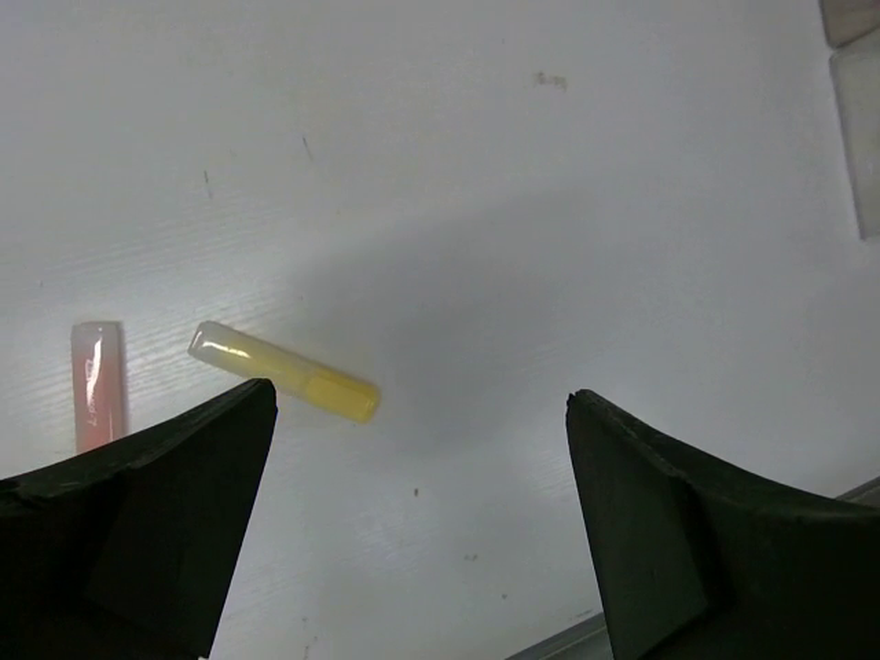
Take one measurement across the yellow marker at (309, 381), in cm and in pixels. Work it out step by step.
Physical size ~ 12.1 cm
Edges: (193, 335), (377, 408)
Size in the image = sqrt((377 - 193)**2 + (408 - 335)**2) = 198 px
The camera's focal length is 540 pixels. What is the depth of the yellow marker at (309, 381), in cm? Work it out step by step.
Distance from the camera = focal length * physical size / size in the image = 540 * 12.1 / 198 = 33.0 cm
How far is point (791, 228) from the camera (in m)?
0.43
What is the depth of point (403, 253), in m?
0.36
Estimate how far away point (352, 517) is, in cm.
35.7
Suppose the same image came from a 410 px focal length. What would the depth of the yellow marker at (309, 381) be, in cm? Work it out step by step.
Distance from the camera = focal length * physical size / size in the image = 410 * 12.1 / 198 = 25.1 cm
